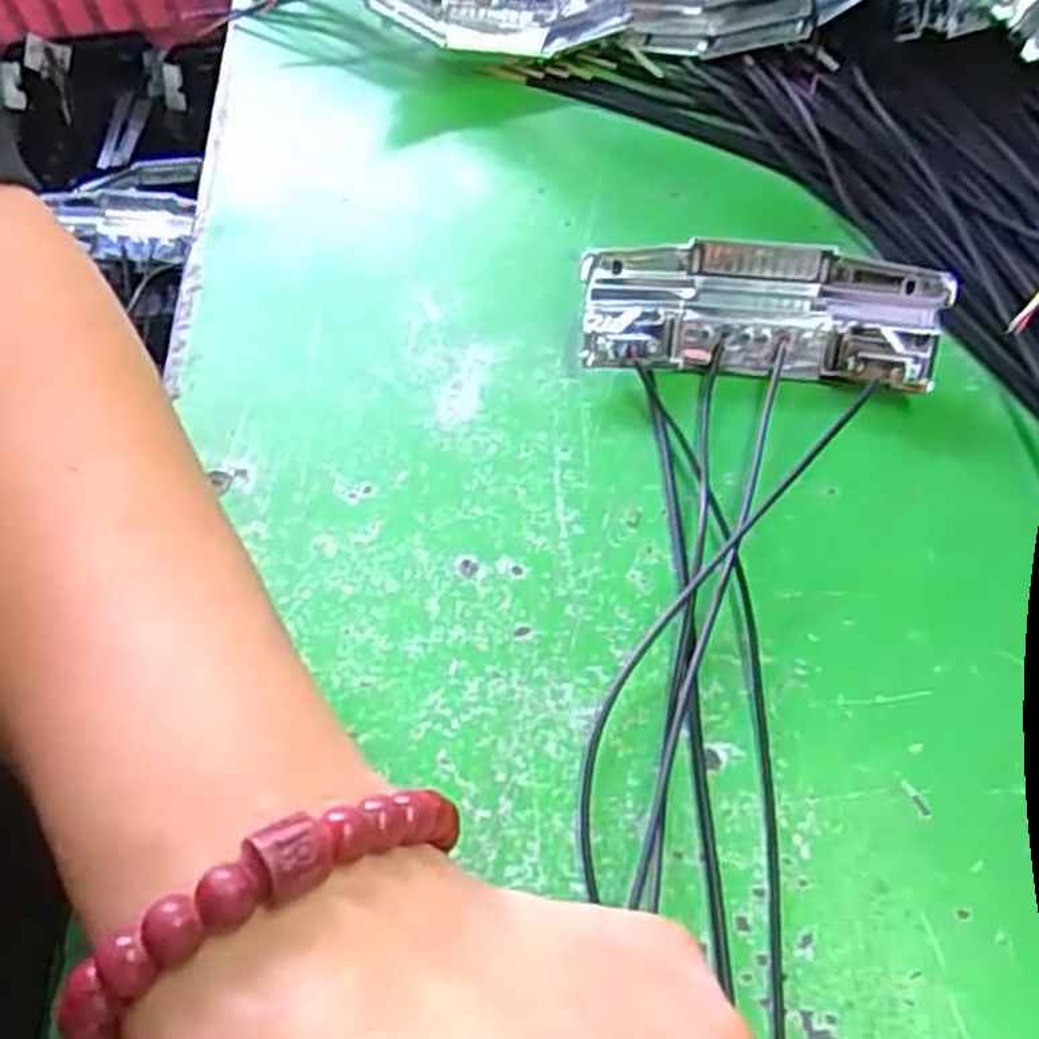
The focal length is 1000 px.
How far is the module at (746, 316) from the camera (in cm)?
28.8
